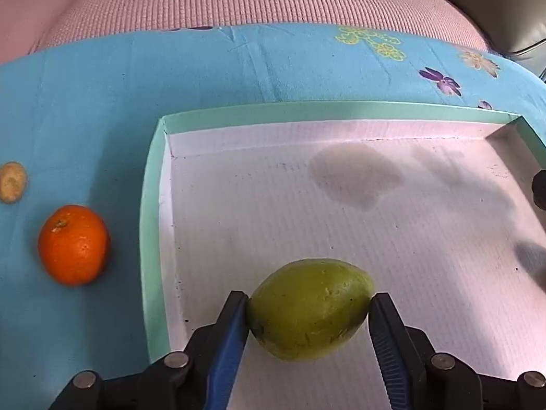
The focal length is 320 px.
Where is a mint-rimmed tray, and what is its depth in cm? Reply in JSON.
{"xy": [151, 213], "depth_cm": 12.7}
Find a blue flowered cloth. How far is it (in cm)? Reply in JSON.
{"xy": [91, 107], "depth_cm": 18.6}
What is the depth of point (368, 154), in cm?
20.4
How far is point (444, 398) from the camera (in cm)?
6.1
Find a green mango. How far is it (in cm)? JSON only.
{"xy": [310, 308], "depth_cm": 10.4}
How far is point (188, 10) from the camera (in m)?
0.30
